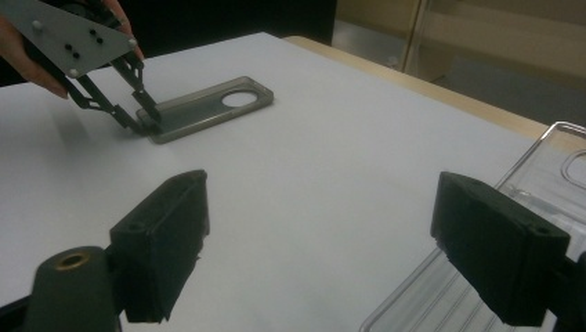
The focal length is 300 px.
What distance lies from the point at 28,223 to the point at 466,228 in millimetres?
315

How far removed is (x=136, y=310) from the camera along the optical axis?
6.7 centimetres

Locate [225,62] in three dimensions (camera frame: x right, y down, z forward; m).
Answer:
(-0.116, -0.182, 0.521)

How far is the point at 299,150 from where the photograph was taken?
333 mm

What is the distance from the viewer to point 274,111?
0.397 meters

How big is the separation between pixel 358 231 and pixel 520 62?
5.286 ft

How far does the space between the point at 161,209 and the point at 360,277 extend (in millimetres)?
181

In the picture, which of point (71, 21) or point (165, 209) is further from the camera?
point (71, 21)

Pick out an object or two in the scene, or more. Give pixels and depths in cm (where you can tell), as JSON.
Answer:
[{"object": "clear plastic case", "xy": [532, 172]}, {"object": "phone case", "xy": [201, 104], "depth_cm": 40.1}]

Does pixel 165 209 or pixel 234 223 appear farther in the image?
pixel 234 223

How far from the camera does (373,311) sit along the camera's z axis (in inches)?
7.77

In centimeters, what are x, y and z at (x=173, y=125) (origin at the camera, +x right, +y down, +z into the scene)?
(-14.3, -5.1, 36.0)

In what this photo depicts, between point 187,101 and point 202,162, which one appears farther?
point 187,101

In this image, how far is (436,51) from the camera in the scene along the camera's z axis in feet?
6.099

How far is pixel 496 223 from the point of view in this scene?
0.071m

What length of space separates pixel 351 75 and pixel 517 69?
1370mm

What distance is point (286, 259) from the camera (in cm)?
22.8

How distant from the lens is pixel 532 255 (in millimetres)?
64
